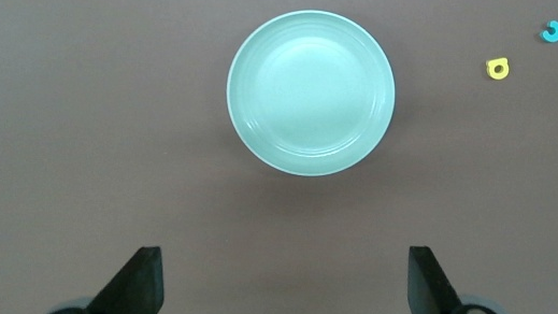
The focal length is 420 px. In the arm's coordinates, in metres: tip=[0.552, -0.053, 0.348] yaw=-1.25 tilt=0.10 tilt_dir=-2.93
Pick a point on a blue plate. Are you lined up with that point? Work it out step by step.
Blue plate: at (311, 90)
Spot straight below the gripper: (307, 96)
Gap right in the picture: about 0.005 m
Gap up in the picture: about 0.007 m
Picture right, in the arm's axes = (cos(yaw), sin(yaw)) = (cos(-1.25), sin(-1.25)) = (0.315, -0.949)
Picture up, in the arm's axes = (-sin(yaw), cos(yaw)) = (0.949, 0.315)
Move = gap right * picture right + gap up * picture up = 0.005 * (0.315, -0.949) + 0.007 * (0.949, 0.315) = (0.008, -0.003) m
Goal = tip + move = (0.552, -0.053) + (0.008, -0.003) = (0.560, -0.056) m
Length of the move = sqrt(0.008^2 + (-0.003)^2) = 0.009 m
Lined up (within 0.02 m)? 0.009 < 0.02, so yes
